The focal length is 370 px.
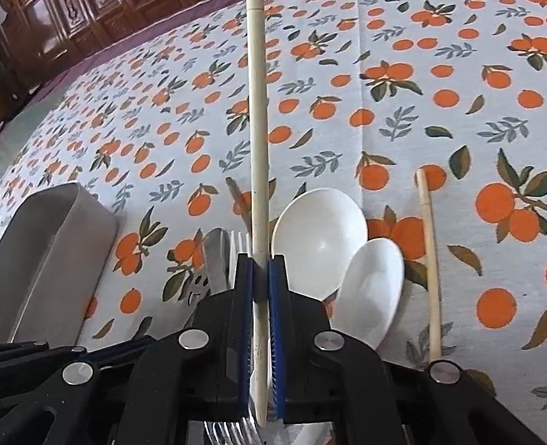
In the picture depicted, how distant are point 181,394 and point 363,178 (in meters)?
0.199

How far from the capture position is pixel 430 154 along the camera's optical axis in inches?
8.93

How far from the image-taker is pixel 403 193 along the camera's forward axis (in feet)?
0.722

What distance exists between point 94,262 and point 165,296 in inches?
3.42

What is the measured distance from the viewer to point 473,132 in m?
0.221

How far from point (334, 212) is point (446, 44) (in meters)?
0.212

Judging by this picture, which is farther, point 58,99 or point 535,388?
point 58,99

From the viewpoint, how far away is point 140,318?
248 mm

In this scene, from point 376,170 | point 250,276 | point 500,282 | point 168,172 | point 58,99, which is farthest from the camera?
point 58,99

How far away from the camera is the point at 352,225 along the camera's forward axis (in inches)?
7.74

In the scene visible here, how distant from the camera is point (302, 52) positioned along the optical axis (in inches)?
14.79

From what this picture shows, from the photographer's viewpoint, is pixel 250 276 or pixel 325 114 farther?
pixel 325 114

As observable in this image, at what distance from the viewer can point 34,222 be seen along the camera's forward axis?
34.4cm

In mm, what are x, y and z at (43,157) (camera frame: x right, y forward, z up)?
(-399, 549, 102)

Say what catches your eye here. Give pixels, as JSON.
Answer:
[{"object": "pale chopstick", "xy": [256, 131]}]

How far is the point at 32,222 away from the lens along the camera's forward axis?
34.2cm

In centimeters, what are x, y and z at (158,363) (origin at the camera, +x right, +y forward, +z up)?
(-2.4, 7.4, -3.1)

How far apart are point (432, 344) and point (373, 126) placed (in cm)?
16.7
